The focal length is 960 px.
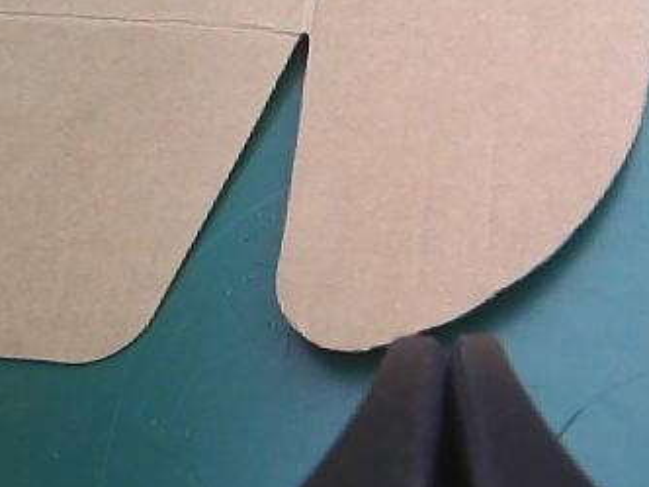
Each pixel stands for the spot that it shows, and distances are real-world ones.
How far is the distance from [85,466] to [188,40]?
0.372 feet

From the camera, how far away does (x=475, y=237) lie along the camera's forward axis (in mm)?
236

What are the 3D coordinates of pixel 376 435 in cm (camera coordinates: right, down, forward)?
(0.5, 1.8, 9.5)

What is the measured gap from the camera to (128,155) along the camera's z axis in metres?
0.26

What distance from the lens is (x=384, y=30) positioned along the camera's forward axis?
262mm

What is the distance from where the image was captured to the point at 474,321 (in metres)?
0.23

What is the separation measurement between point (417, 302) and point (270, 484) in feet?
0.17

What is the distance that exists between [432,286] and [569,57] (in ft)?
0.24

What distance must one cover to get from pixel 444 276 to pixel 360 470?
0.487 ft

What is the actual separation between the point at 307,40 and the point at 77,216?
76 millimetres

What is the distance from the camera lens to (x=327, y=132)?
0.25 metres

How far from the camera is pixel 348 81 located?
0.26m

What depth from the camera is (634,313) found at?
22.4 centimetres

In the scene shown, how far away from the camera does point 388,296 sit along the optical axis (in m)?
0.23

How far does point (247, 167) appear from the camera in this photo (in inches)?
10.03

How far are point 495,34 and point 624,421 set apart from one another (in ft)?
0.35

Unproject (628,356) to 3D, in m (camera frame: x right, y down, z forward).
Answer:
(0.070, 0.026, 0.220)

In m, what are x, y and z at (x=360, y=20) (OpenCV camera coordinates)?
(0.010, -0.062, 0.264)
